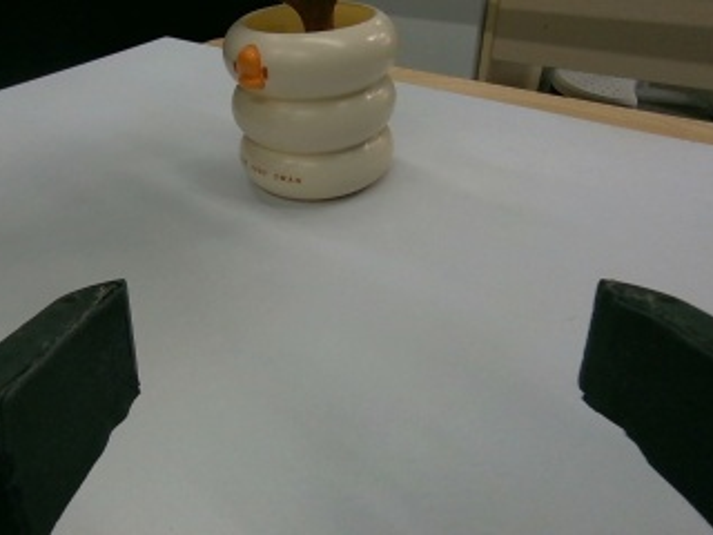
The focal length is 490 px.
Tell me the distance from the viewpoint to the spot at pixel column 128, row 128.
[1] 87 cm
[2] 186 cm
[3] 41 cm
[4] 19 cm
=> [3] 41 cm
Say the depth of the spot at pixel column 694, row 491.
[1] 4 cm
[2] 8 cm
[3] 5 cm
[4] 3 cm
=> [2] 8 cm
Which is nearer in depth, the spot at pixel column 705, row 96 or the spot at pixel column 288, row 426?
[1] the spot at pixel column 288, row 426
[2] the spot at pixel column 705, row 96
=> [1] the spot at pixel column 288, row 426
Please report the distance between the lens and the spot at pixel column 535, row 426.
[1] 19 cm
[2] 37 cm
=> [1] 19 cm
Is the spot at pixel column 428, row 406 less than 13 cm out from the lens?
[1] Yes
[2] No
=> [2] No
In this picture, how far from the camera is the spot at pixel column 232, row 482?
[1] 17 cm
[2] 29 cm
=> [1] 17 cm
